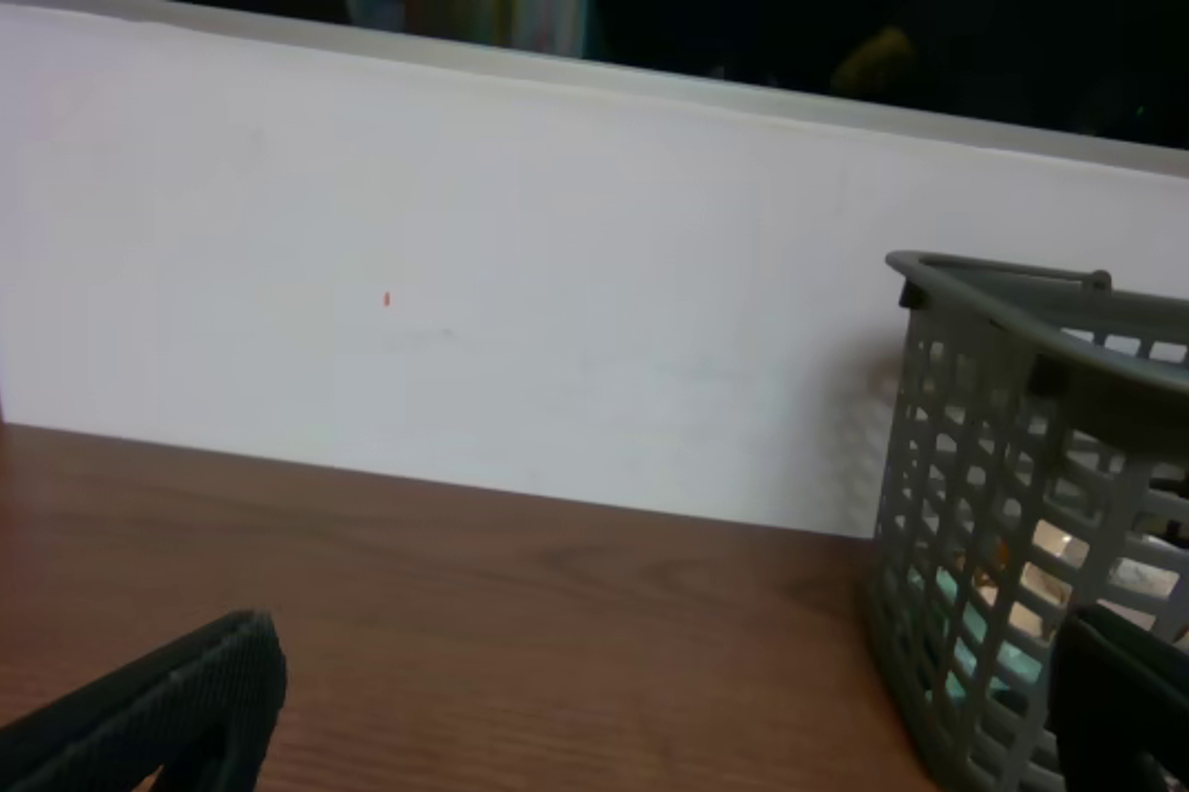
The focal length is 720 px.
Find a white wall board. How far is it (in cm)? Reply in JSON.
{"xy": [625, 352], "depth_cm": 63.2}
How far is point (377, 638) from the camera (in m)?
0.469
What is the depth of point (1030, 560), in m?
0.325
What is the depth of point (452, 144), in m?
0.578
